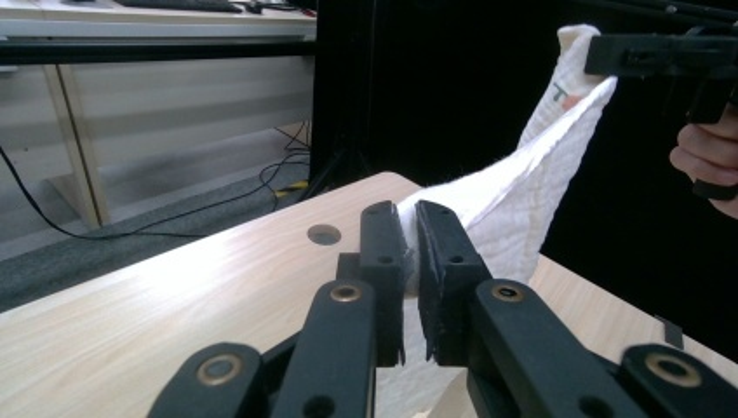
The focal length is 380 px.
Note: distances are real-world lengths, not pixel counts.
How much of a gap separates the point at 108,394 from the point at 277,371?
35.4 centimetres

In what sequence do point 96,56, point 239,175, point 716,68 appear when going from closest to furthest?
point 716,68 → point 96,56 → point 239,175

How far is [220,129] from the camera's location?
5.422 ft

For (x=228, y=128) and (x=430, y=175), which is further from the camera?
(x=228, y=128)

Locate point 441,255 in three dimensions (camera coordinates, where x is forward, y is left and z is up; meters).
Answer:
(0.082, -0.016, -0.010)

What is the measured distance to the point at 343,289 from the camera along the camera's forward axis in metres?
0.073

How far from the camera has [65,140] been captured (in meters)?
1.201

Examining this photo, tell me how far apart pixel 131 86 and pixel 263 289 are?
120.7 centimetres

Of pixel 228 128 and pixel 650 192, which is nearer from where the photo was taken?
pixel 650 192

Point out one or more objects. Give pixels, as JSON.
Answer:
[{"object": "cloth", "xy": [523, 201]}]

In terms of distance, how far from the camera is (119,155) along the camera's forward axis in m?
1.366

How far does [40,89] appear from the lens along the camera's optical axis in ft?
3.588

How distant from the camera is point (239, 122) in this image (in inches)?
67.37

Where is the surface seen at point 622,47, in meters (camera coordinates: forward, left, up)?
(0.225, -0.152, 0.097)

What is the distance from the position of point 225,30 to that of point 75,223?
91.0 cm

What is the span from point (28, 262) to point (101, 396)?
4.154ft

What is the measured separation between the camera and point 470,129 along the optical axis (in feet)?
3.955

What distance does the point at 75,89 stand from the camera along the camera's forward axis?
3.830 feet
